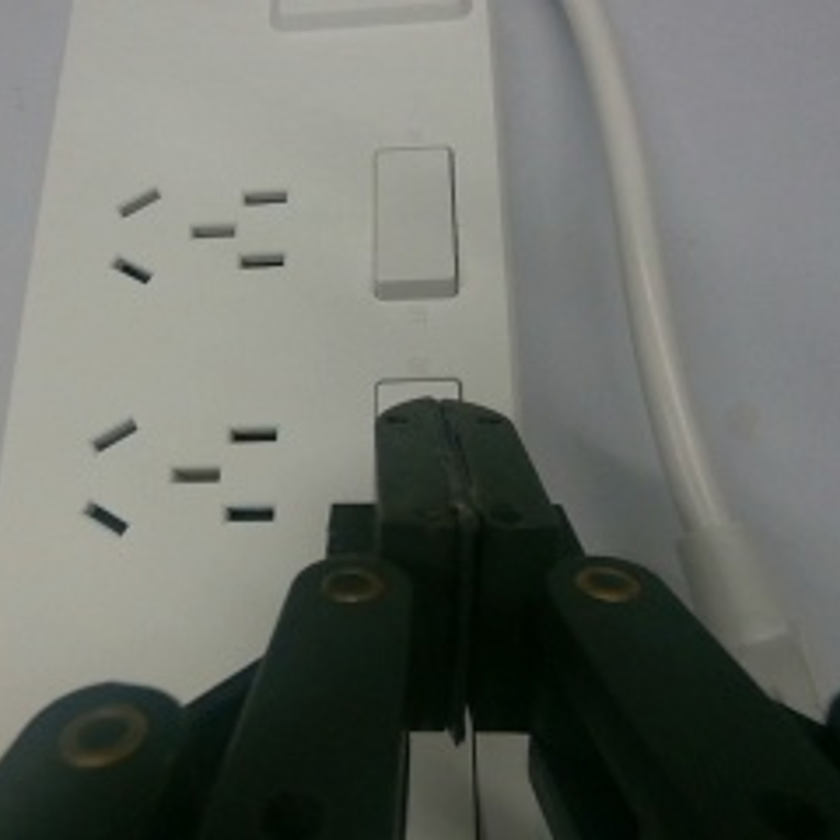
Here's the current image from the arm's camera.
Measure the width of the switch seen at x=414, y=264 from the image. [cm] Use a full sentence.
The width across the switch seen at x=414, y=264 works out to 1.3 cm.
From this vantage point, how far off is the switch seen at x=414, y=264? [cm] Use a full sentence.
The switch seen at x=414, y=264 sits 12.6 cm from the camera.
